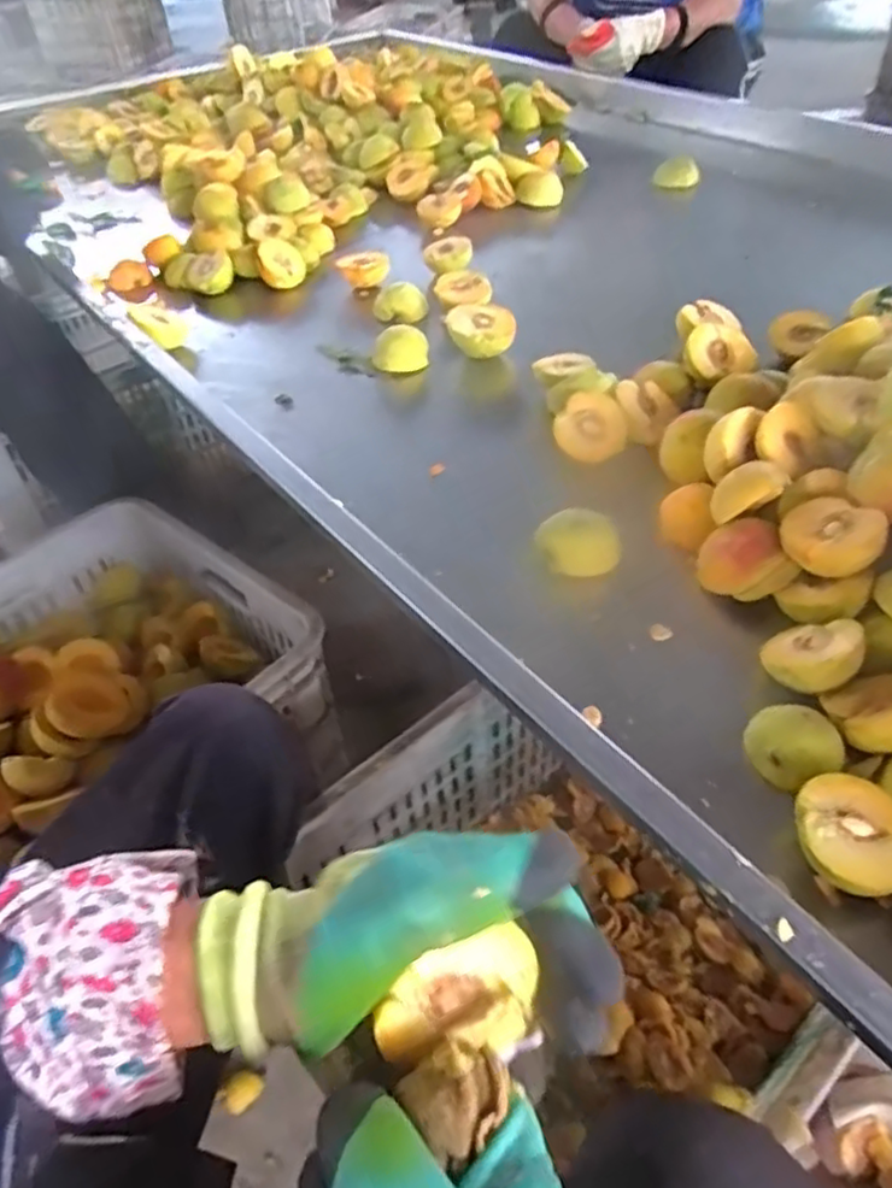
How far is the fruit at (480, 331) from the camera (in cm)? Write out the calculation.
Endpoints: (445, 326), (517, 326)
Actual size ≈ 7.6 cm
Apparent size = 517 − 445 = 72 px
Focal length ≈ 770 px
Depth = focal length × actual size ÷ apparent size = 770 × 7.6 ÷ 72 = 81.3 cm
